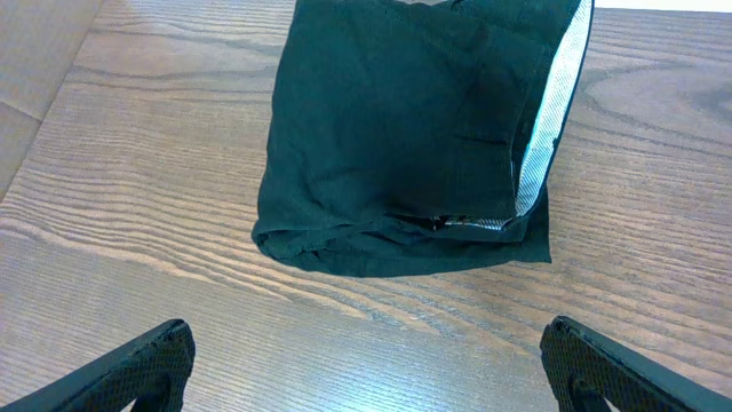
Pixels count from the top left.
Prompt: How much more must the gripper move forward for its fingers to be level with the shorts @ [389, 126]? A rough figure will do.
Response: 24 cm.

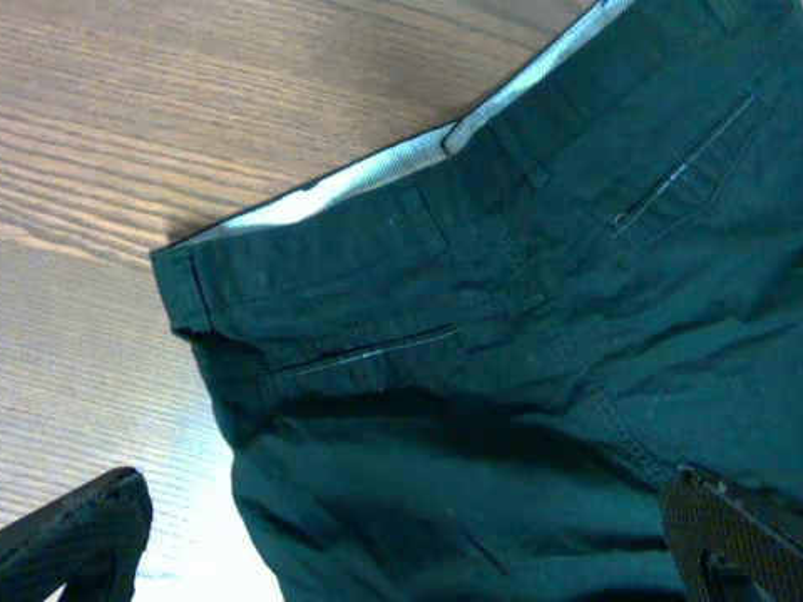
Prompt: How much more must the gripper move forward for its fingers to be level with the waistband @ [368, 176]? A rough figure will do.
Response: 28 cm.

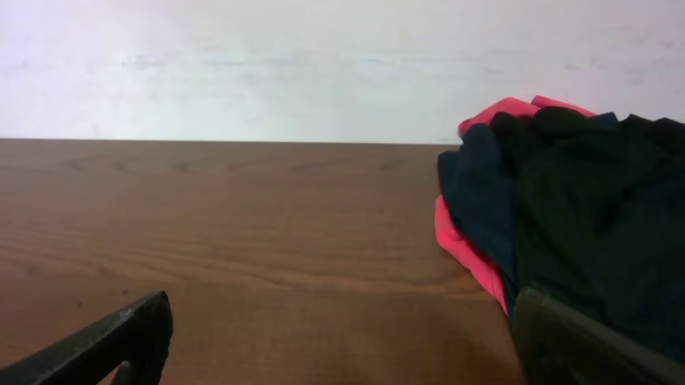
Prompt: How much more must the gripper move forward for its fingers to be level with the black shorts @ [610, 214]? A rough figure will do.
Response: 18 cm.

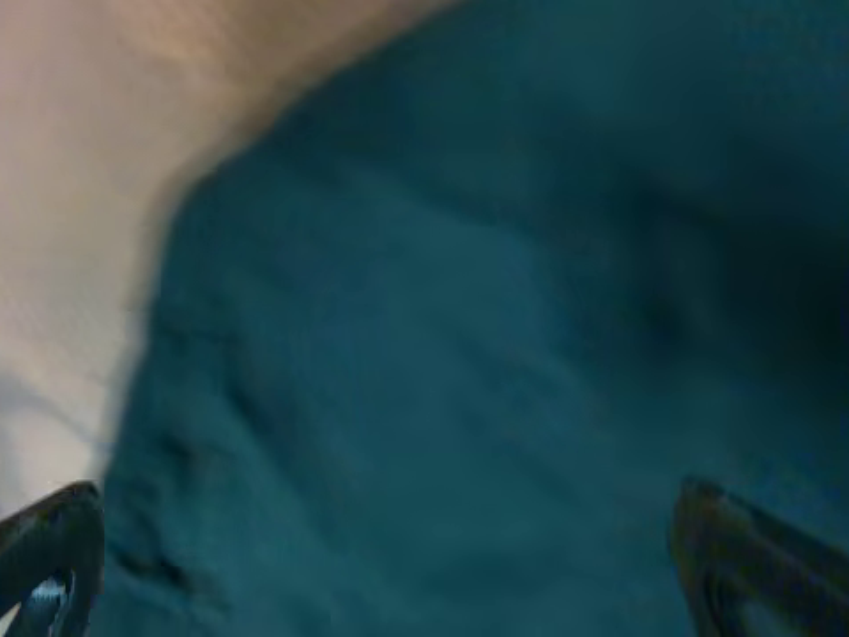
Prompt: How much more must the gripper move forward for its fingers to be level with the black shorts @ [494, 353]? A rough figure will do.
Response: 16 cm.

